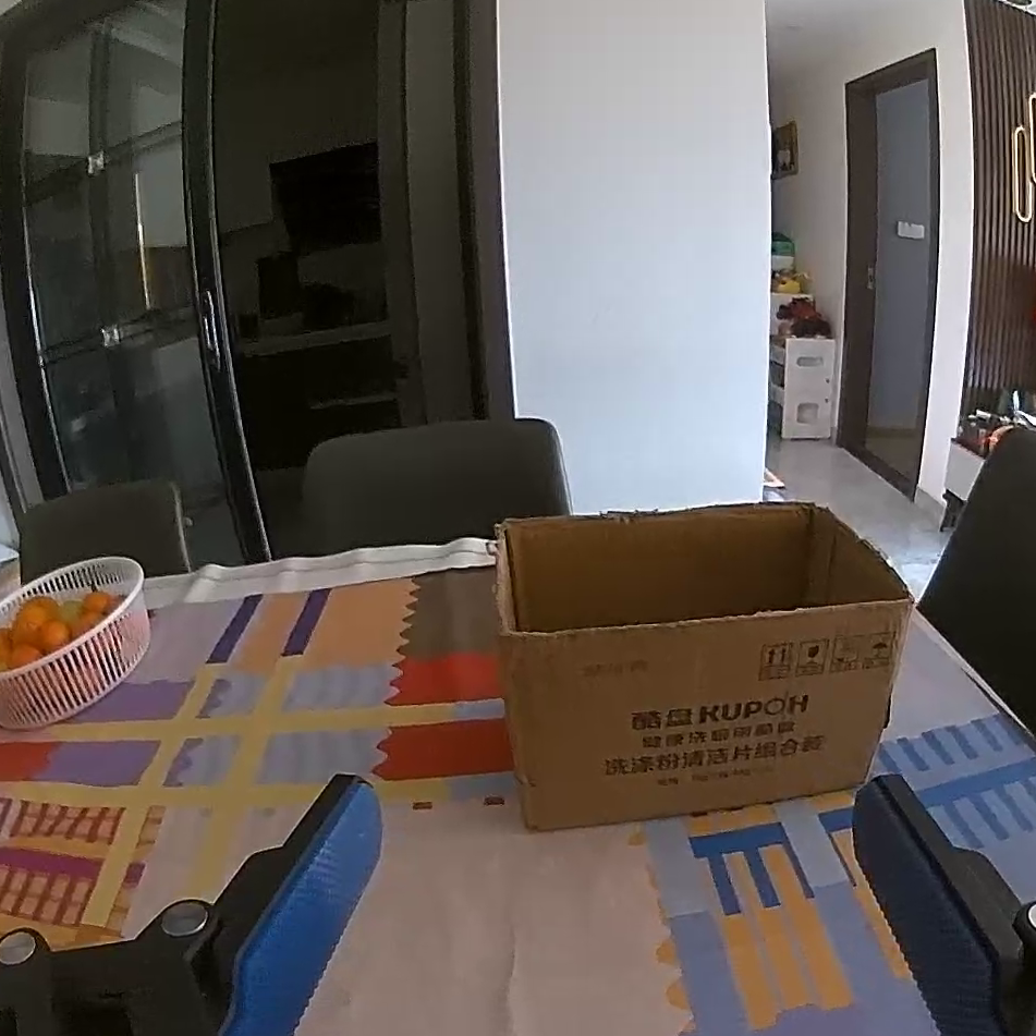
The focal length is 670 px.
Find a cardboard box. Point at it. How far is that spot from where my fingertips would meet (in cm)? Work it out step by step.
Where the fingertips would meet: pixel (614, 776), depth: about 13.1 cm
Cardboard box: pixel (693, 659), depth: about 34.5 cm
Ahead = object depth - fingertip depth = 34.5 - 13.1 = 21.4 cm
Right of the fingertips: about 4.0 cm
Down from the fingertips: about -0.5 cm
Straight-line distance = sqrt(ahead^2 + right^2 + down^2) = sqrt(21.4^2 + 4.0^2 + (-0.5)^2) = 21.8 cm
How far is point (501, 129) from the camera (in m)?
1.14
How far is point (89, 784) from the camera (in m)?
0.41
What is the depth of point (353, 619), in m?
0.64
